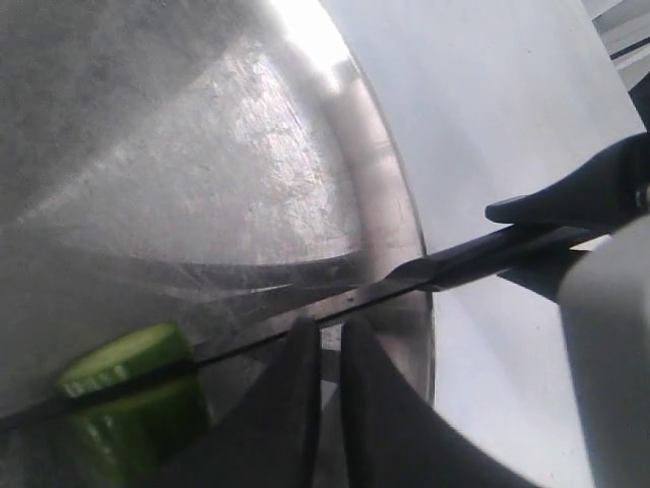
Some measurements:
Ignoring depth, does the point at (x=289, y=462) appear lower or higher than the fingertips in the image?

lower

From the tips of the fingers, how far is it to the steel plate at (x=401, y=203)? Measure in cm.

9.2

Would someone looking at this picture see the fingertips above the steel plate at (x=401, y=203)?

no

